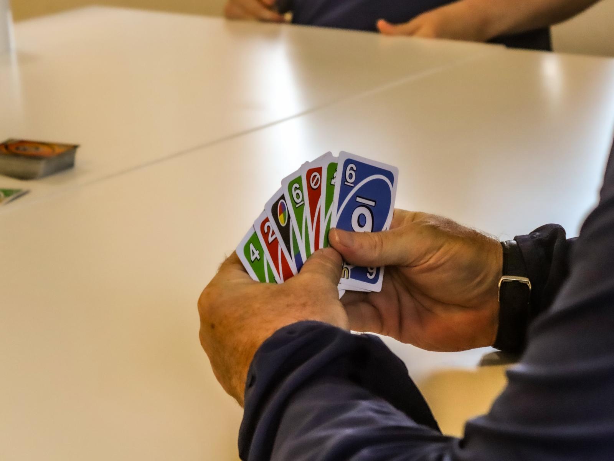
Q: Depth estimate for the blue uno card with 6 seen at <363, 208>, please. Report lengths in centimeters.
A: about 77.0 cm
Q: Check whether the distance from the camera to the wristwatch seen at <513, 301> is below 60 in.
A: yes
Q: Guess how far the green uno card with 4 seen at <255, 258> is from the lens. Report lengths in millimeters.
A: about 725 mm
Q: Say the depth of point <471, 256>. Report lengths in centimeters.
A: about 77.2 cm
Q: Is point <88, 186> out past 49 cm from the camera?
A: yes
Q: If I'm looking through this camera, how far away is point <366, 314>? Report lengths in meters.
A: about 0.792 m
